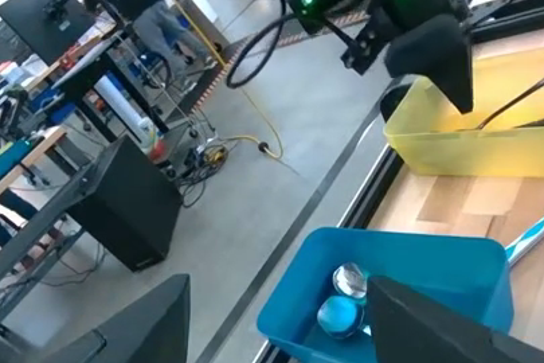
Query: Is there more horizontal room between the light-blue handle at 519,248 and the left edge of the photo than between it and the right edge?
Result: yes
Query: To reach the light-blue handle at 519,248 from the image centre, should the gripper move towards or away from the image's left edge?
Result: away from
